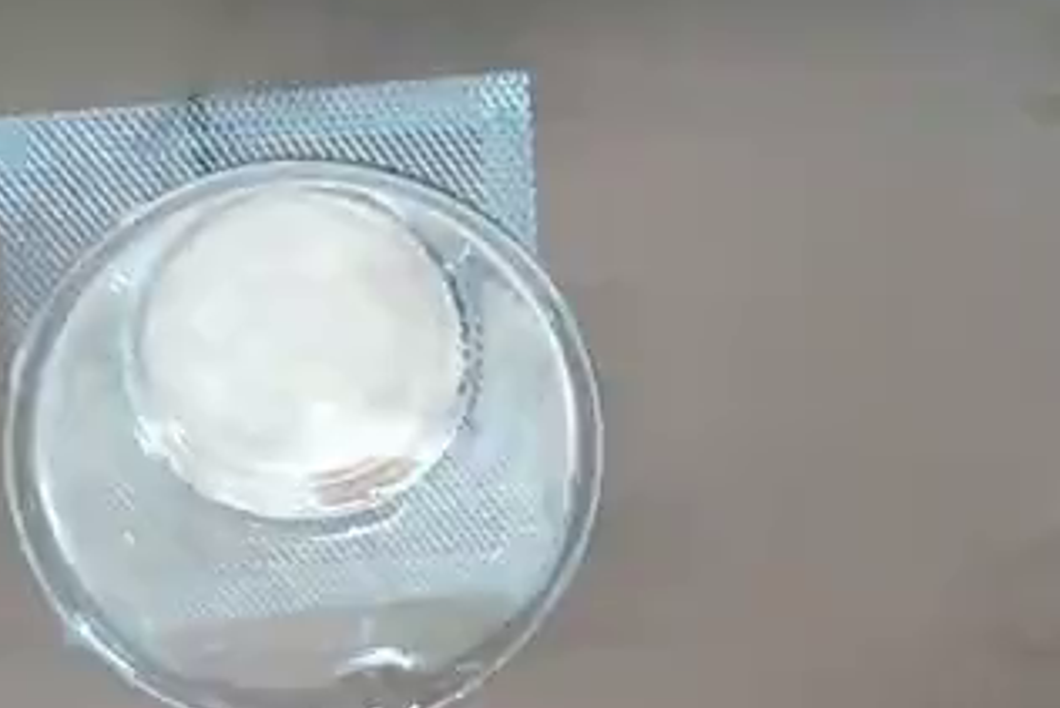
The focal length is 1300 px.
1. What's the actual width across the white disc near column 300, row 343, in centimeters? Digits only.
7.7
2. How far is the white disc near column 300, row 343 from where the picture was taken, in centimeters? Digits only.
30.6
